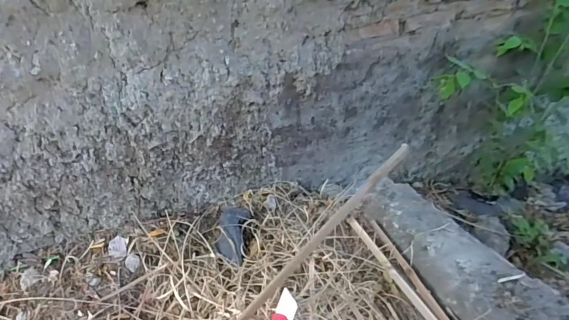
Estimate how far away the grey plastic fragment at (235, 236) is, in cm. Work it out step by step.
Edge pixels: (241, 207), (231, 261)
Actual size ≈ 16.5 cm
Apparent size = √((241 − 231)² + (261 − 207)²) = 55 px
Focal length ≈ 380 px
Distance from the camera = focal length × actual size ÷ apparent size = 380 × 16.5 ÷ 55 = 114.0 cm
